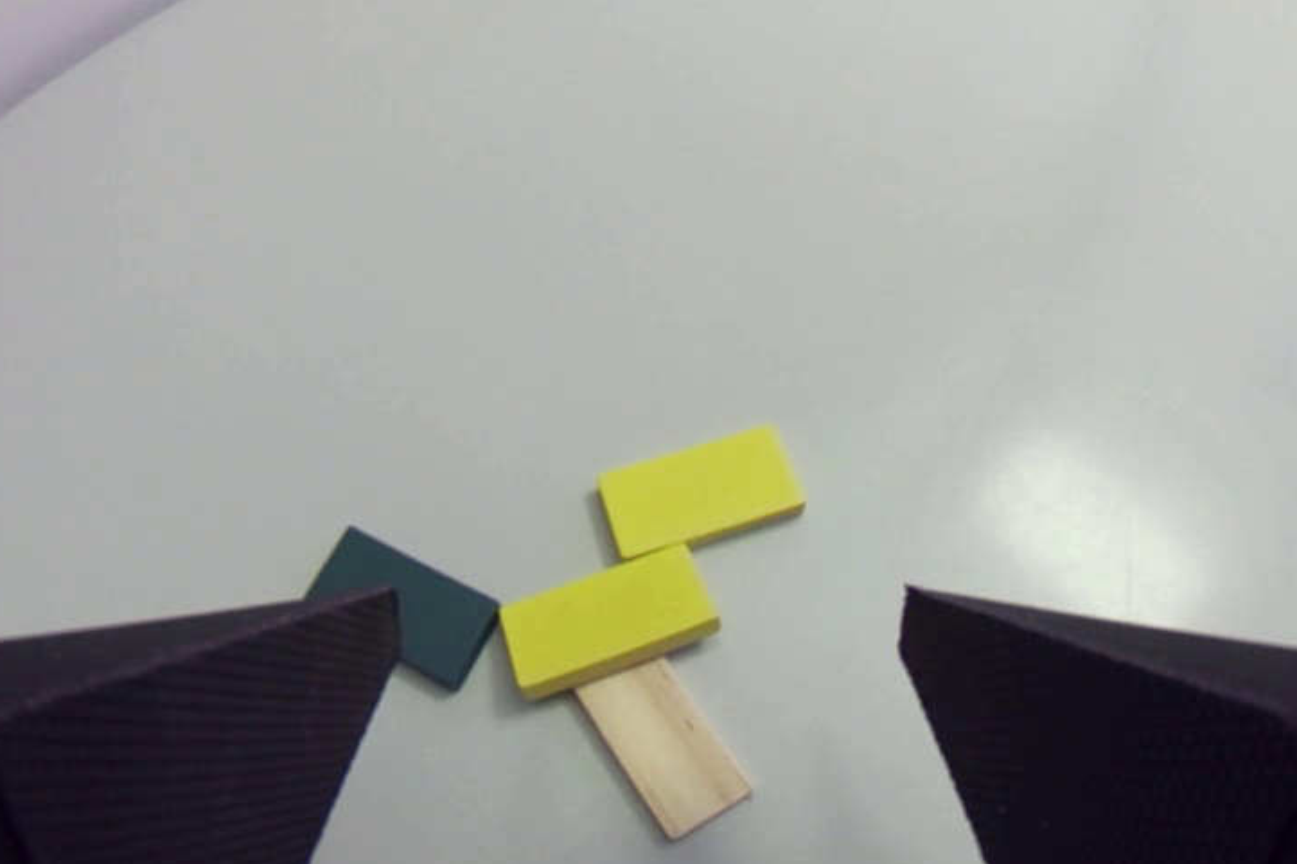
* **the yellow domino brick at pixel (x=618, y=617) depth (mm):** 161
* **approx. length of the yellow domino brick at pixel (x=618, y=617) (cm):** 4
